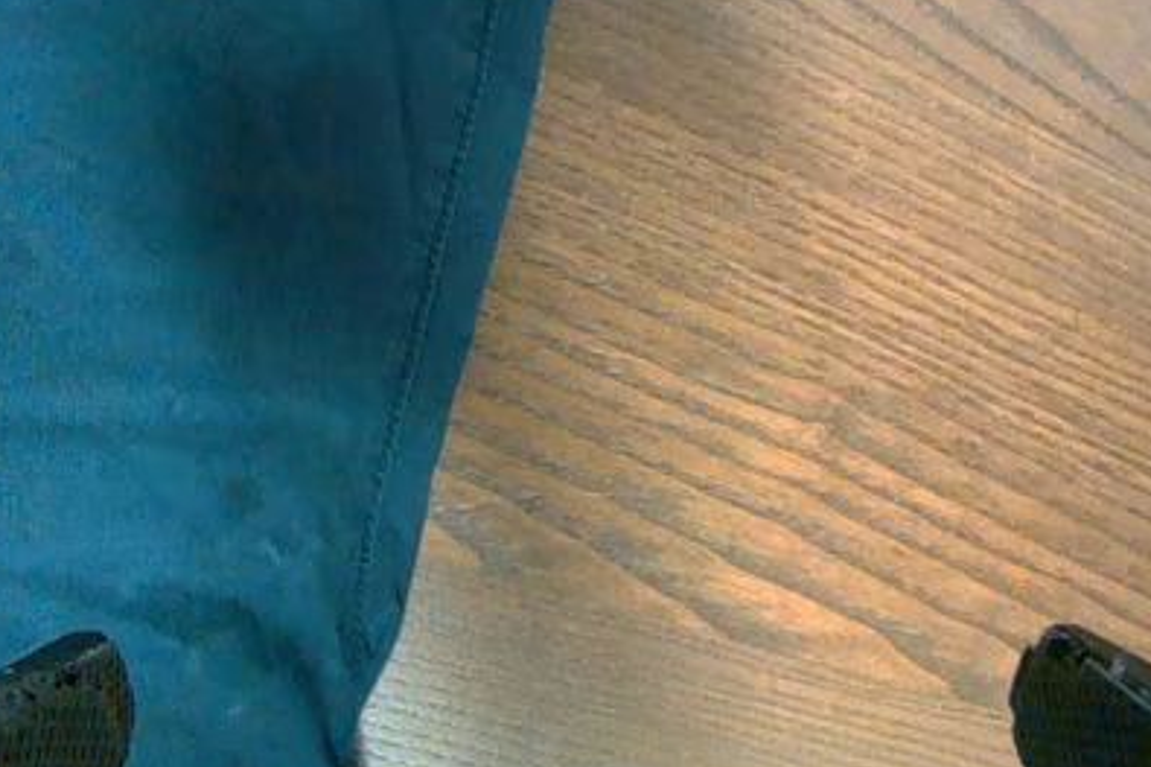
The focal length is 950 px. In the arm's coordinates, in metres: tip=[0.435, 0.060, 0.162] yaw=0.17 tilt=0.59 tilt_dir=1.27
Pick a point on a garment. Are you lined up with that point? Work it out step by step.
Garment: pixel (85, 83)
Where the gripper would land: (395, 512)
Gap right in the image ≈ -0.068 m
Gap up in the image ≈ 0.092 m
Image right, in the arm's axes = (cos(yaw), sin(yaw)) = (cos(0.17), sin(0.17)) = (0.986, 0.169)
Image up, in the arm's axes = (-sin(yaw), cos(yaw)) = (-0.169, 0.986)
Move = gap right × image right + gap up × image up = -0.068 × (0.986, 0.169) + 0.092 × (-0.169, 0.986) = (-0.083, 0.079) m
New position = tip + move = (0.435, 0.060) + (-0.083, 0.079) = (0.352, 0.139) m
Length of the move = √((-0.083)² + 0.079²) = 0.115 m
Lined up (within 0.02 m)? 0.115 ≥ 0.02, so no
